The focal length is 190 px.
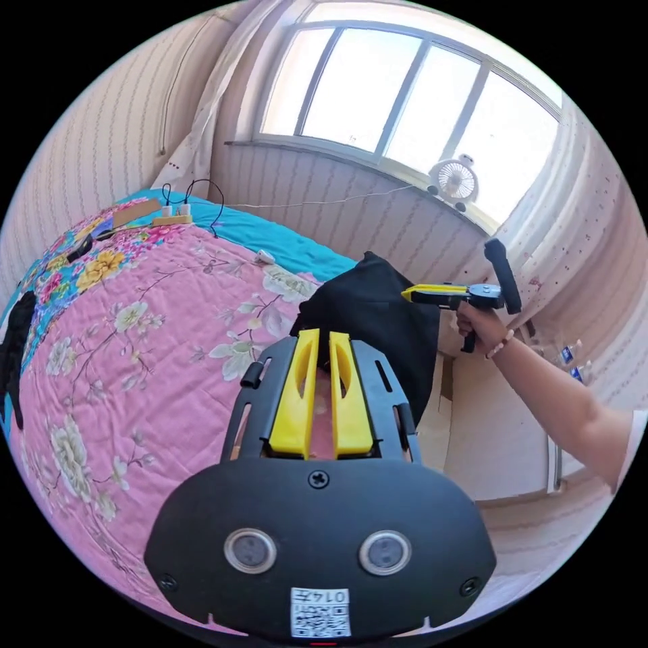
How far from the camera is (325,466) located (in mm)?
49
